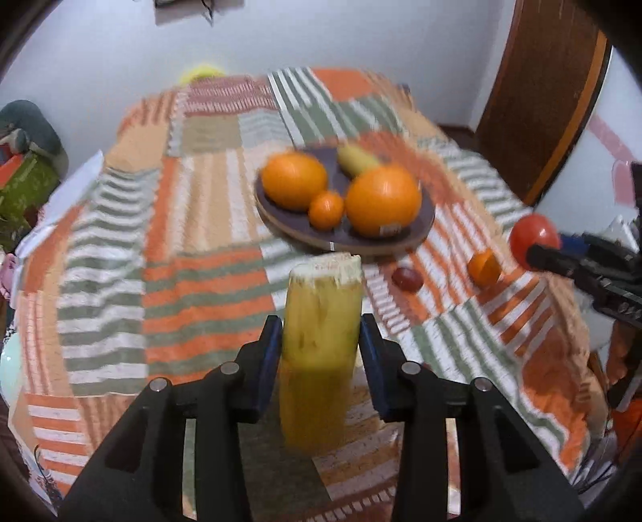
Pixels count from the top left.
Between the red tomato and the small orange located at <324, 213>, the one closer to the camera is the red tomato.
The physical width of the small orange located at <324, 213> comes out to 1.1 in.
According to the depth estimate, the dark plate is 8.0 in from the camera.
